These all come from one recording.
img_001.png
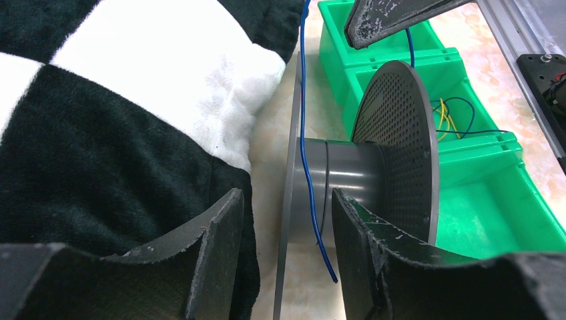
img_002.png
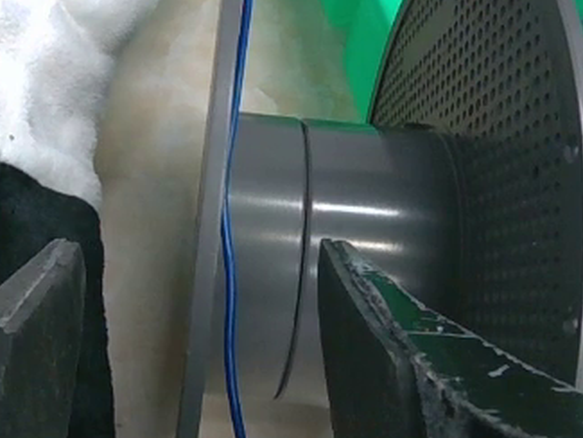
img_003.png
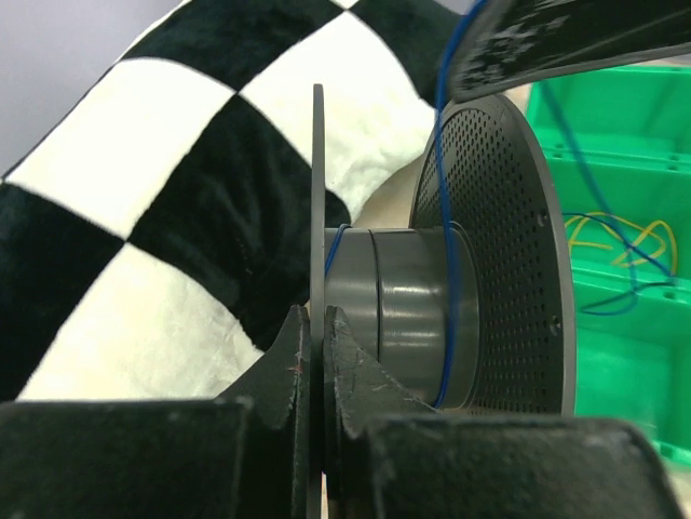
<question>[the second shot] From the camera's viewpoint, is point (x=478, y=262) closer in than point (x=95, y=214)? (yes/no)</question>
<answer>yes</answer>
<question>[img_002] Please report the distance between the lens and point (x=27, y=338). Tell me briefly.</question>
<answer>Along the camera's viewing axis, point (x=27, y=338) is 9.7 centimeters out.</answer>
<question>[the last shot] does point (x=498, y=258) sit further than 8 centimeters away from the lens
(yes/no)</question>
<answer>yes</answer>
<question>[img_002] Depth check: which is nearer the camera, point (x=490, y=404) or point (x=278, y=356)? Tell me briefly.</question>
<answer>Between point (x=490, y=404) and point (x=278, y=356), the lens is nearest to point (x=490, y=404).</answer>
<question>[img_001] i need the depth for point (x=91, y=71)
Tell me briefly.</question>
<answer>The distance from the camera to point (x=91, y=71) is 16.1 centimeters.</answer>
